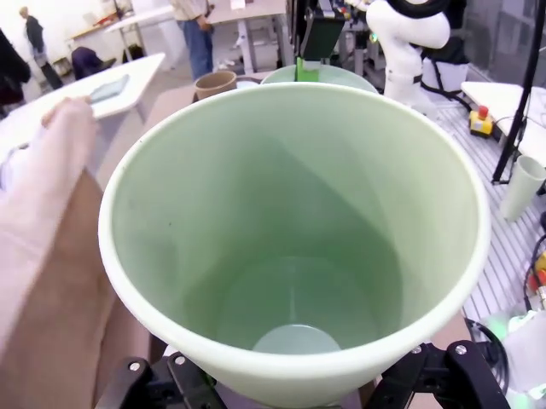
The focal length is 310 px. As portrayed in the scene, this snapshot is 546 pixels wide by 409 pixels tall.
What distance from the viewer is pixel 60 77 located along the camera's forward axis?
3.67 meters

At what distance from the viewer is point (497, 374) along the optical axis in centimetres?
38.3

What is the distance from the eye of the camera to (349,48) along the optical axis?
2.49 meters

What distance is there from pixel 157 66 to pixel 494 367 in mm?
1565

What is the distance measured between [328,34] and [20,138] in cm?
144.9

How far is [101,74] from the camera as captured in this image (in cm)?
134.3

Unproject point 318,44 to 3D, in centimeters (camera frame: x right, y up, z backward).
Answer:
(3.8, 13.7, -23.2)

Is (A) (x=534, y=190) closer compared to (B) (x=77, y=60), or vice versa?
(A) (x=534, y=190)

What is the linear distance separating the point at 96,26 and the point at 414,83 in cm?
409.7

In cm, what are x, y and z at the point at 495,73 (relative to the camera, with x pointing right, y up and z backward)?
(242.5, 148.3, -253.1)

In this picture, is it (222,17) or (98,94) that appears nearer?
(98,94)

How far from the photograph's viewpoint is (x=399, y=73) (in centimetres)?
79.9

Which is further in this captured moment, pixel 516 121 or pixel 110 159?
pixel 110 159

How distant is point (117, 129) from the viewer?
2711 millimetres

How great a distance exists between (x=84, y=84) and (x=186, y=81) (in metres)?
2.17

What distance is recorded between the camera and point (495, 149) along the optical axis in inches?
32.95

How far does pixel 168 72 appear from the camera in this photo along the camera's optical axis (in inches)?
143.72
